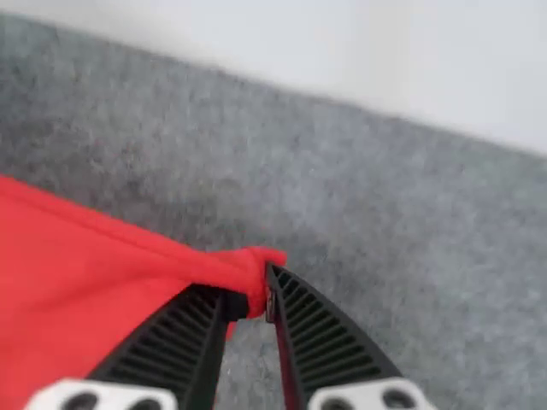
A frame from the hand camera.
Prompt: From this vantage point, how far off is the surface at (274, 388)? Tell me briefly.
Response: 7.8 inches or so.

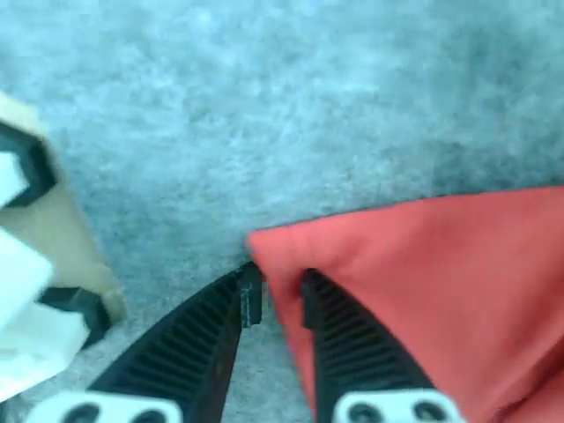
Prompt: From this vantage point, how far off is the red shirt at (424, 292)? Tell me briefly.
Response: 5.8 inches or so.

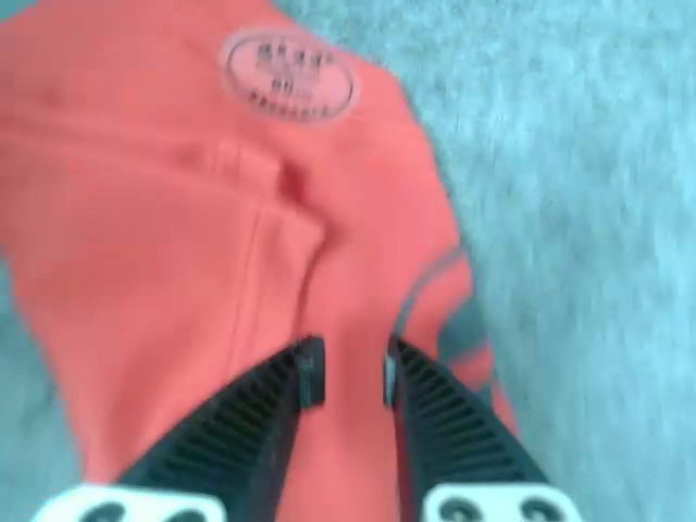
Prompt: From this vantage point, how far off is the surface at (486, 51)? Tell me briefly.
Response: 6.5 inches or so.

